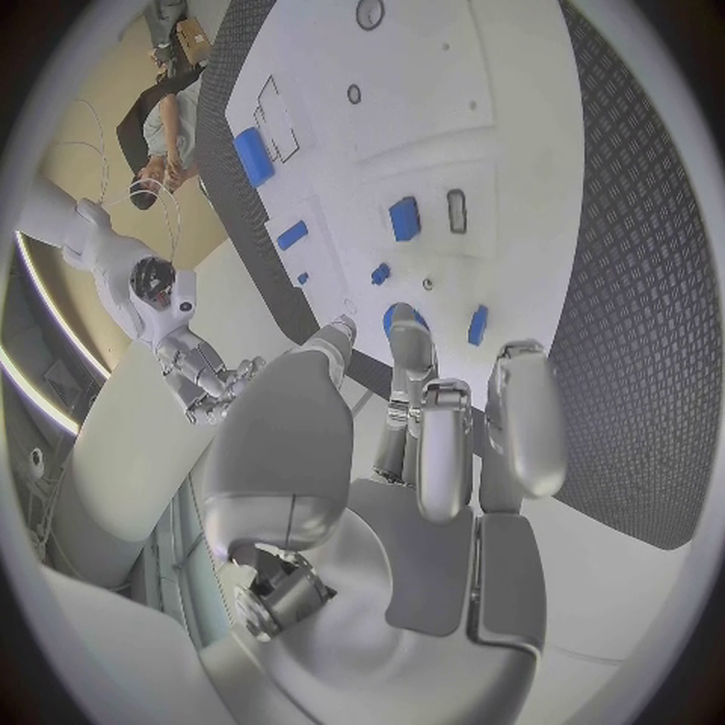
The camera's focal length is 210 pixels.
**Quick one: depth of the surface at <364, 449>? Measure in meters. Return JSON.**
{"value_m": 1.029}

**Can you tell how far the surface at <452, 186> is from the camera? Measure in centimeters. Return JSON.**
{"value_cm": 10.5}

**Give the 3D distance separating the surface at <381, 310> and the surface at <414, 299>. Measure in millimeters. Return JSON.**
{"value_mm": 61}

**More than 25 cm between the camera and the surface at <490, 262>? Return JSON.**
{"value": false}

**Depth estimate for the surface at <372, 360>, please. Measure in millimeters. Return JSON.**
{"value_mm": 375}

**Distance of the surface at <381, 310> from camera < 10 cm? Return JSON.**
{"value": false}

